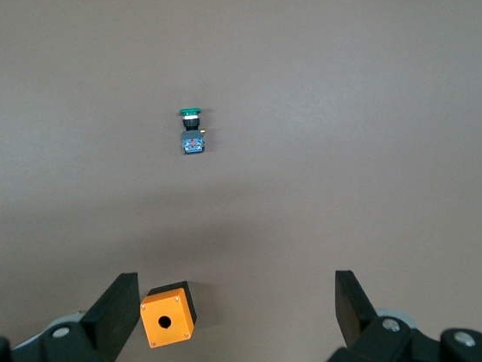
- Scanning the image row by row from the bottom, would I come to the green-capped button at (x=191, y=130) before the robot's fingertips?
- No.
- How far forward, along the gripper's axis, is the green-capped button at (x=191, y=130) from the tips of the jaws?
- Around 433 millimetres to go.
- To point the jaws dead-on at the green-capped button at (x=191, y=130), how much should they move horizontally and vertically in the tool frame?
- In the gripper's frame, pointing the fingers straight at the green-capped button at (x=191, y=130) calls for a shift of 104 millimetres left and 54 millimetres up.
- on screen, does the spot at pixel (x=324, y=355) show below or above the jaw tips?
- The spot at pixel (x=324, y=355) appears below the jaw tips in the camera image.
